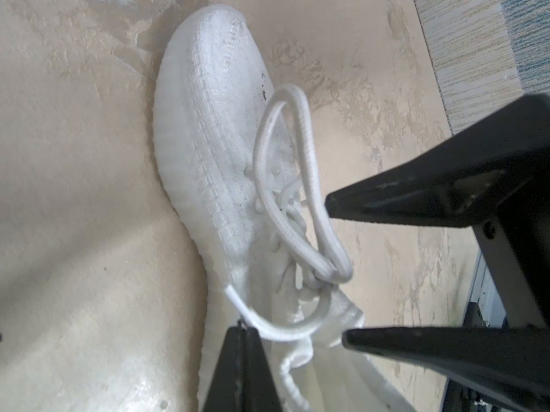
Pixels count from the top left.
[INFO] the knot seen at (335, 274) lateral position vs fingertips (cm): 3 right
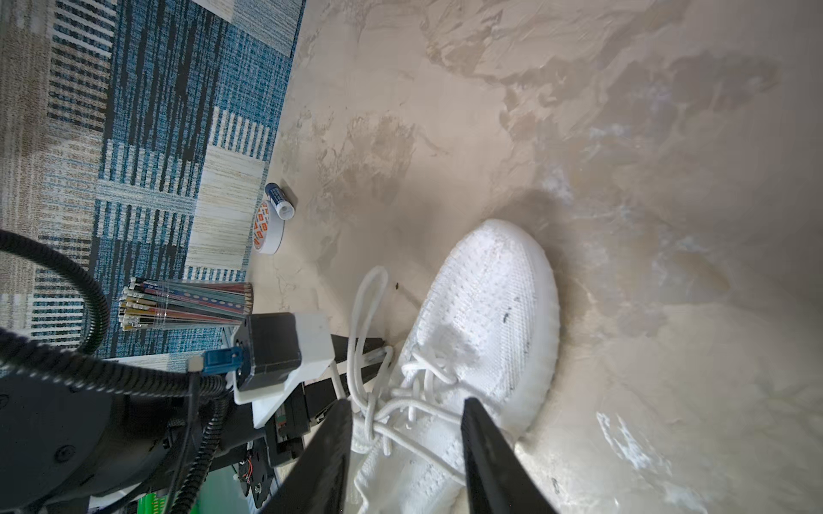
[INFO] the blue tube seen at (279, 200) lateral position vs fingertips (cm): 20 left
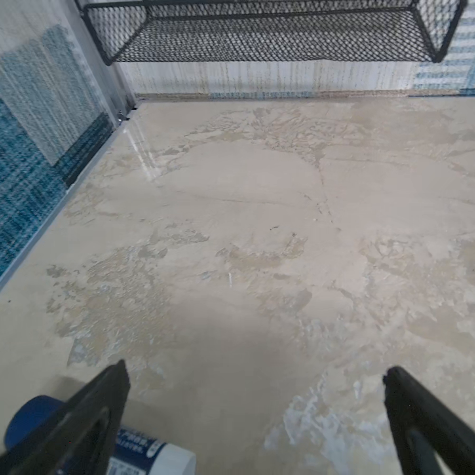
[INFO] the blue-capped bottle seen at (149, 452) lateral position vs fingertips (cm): 5 left
